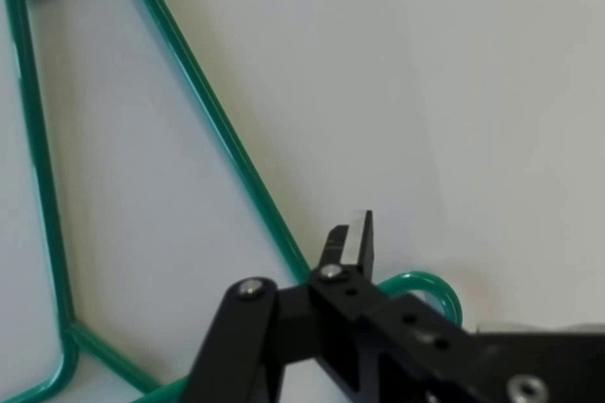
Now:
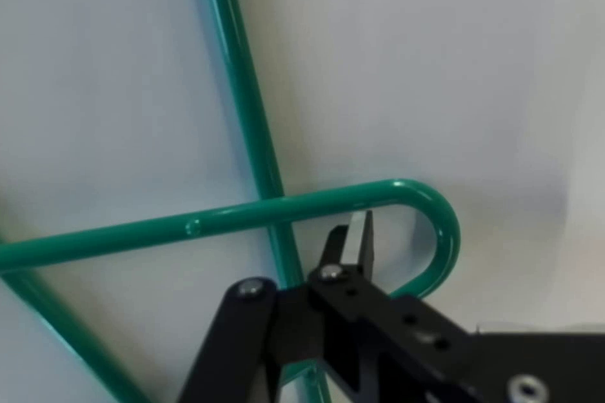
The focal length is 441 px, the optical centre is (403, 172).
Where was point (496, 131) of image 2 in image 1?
[462, 218]
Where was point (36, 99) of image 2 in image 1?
[161, 286]
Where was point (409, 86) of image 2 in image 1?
[392, 206]
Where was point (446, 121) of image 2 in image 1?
[424, 222]
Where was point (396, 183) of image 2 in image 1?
[402, 275]
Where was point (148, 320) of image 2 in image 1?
out of view
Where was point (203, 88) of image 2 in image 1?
[259, 249]
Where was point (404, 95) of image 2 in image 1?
[390, 213]
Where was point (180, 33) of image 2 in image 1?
[237, 219]
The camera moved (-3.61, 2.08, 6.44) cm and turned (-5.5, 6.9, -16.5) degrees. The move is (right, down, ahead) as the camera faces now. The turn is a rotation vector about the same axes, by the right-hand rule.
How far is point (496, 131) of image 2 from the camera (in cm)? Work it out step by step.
Same point in image 1: (462, 218)
Lens distortion: small
Corrected for the turn = (462, 218) rotated by (5.5, -6.9, 16.5) degrees = (400, 183)
Parallax in x = 400 - 496 = -96 px
Pixels from centre = 400 - 403 = -3 px
Depth = (focal length * move right - pixels from centre * move ahead) / parallax = (441 * (-3.61) - (-3) * 6.44) / (-96) = (-1592.01 - (-19.32)) / (-96) = -1572.69 / (-96) = 16.4 cm
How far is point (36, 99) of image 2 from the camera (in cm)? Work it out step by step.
Same point in image 1: (161, 286)
Lens distortion: small
Corrected for the turn = (161, 286) rotated by (5.5, -6.9, 16.5) degrees = (72, 164)
Parallax in y = 164 - 99 = 65 px
Pixels from centre = 164 - 172 = -8 px
Depth = (focal length * move down - pixels from centre * move ahead) / parallax = (441 * 2.08 - (-8) * 6.44) / 65 = (917.28 - (-51.52)) / 65 = 968.8 / 65 = 14.9 cm
